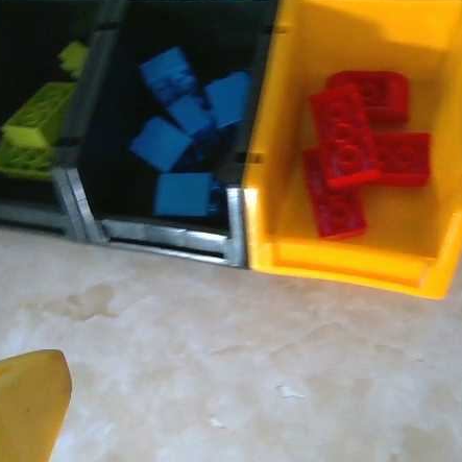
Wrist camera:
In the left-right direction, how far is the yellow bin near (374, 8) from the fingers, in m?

0.068 metres to the right

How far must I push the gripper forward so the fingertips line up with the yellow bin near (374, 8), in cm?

22.2 centimetres

